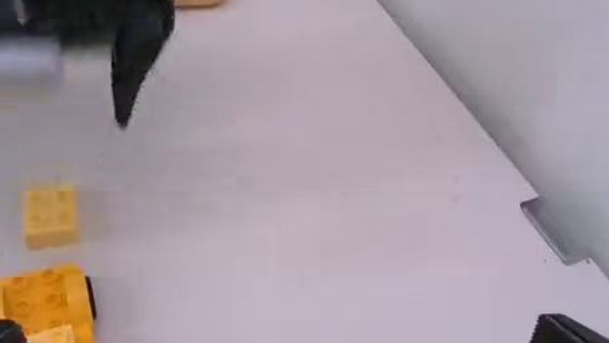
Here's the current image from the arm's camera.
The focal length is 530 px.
- From the camera, how far is the studded yellow block @ (50, 207)?
[A] 22.8 cm [B] 34.6 cm
- B
- Teleop here, how wide is the studded yellow block @ (50, 207) so I can set the jaws?
[A] 1.6 cm [B] 3.4 cm [C] 2.3 cm
- B
